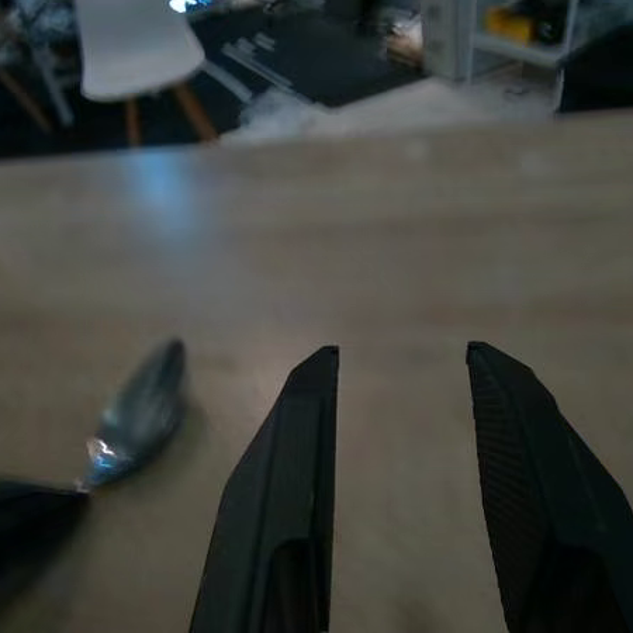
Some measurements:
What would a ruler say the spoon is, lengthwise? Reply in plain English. It measures roughly 2.5 inches.
